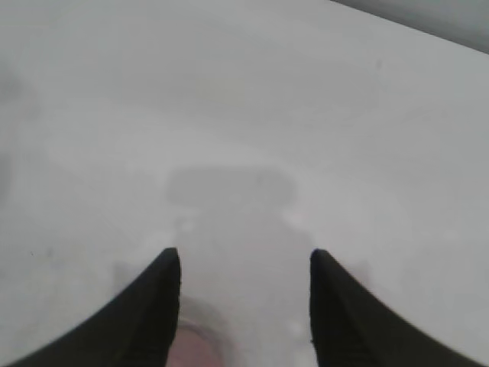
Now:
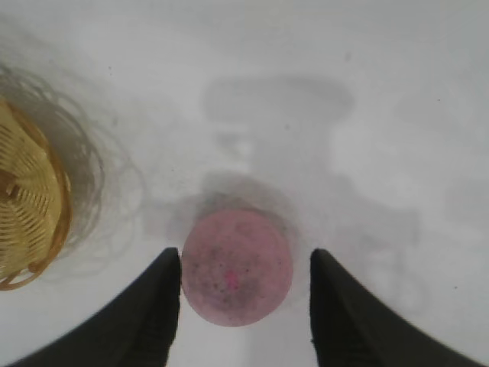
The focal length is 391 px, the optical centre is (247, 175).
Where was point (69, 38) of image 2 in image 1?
[2, 175]
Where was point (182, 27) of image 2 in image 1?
[110, 157]
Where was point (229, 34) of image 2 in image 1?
[152, 161]
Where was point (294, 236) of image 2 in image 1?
[226, 342]
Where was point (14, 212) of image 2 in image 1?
out of view
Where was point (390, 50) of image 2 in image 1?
[290, 165]
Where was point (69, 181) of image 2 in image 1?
out of view
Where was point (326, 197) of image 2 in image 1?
[252, 299]
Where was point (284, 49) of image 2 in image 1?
[201, 170]
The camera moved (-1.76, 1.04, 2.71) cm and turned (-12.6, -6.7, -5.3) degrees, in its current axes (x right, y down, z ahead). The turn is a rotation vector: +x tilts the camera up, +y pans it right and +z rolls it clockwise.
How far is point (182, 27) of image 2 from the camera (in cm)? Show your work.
Match in image 1: (110, 157)
Lens distortion: small
Corrected for the turn = (110, 157) rotated by (12.6, 6.7, 5.3) degrees = (162, 60)
Shift in y = 60 - 27 = 33 px
Pixels from centre = 60 - 175 = -115 px
Depth = (focal length * move down - pixels from centre * move ahead) / shift = (391 * 1.04 - (-115) * 2.71) / 33 = (406.64 - (-311.65)) / 33 = 718.29 / 33 = 21.8 cm
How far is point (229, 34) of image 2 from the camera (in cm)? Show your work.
Match in image 1: (152, 161)
Lens distortion: small
Corrected for the turn = (152, 161) rotated by (12.6, 6.7, 5.3) degrees = (203, 67)
Shift in y = 67 - 34 = 33 px
Pixels from centre = 67 - 175 = -108 px
Depth = (focal length * move down - pixels from centre * move ahead) / shift = (391 * 1.04 - (-108) * 2.71) / 33 = (406.64 - (-292.68)) / 33 = 699.32 / 33 = 21.2 cm
